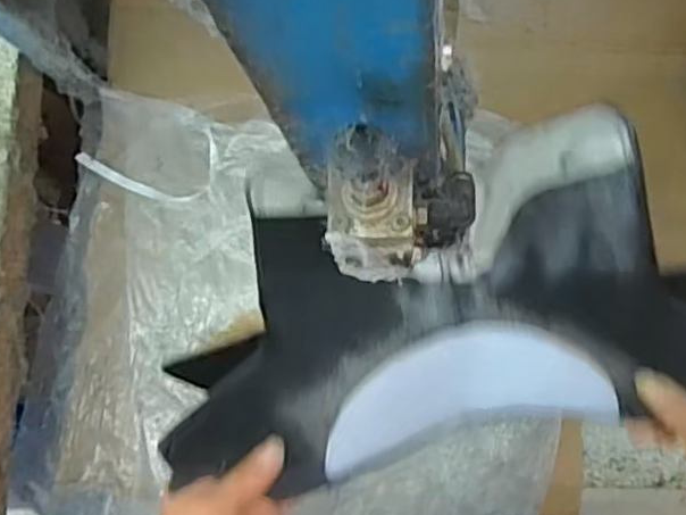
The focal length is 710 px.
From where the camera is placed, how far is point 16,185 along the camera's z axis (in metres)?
0.640

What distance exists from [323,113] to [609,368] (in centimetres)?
27.8

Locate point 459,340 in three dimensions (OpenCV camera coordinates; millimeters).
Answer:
(75, 53, 449)

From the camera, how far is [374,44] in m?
0.200

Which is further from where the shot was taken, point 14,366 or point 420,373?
point 14,366

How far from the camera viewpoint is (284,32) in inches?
7.64

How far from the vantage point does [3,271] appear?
2.035 feet

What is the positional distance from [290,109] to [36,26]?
446 mm

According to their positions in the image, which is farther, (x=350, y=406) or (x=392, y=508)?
(x=392, y=508)

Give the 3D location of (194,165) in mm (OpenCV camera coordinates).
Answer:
(-144, -90, 700)

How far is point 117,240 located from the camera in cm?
70.2

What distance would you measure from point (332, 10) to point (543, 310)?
296 millimetres

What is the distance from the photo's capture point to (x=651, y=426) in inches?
16.90

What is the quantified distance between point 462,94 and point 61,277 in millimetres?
520

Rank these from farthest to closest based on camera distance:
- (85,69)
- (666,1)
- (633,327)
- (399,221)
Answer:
(85,69)
(666,1)
(633,327)
(399,221)

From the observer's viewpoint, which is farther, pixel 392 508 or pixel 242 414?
pixel 392 508

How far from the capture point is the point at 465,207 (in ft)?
1.032

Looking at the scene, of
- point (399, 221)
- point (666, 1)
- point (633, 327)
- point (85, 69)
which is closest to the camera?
point (399, 221)

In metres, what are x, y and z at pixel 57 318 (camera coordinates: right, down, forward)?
(-0.278, 0.060, 0.709)

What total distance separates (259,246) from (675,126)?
1.500 ft

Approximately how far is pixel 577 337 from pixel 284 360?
0.589 ft

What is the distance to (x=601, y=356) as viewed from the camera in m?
0.428

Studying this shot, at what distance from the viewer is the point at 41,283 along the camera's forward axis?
715mm
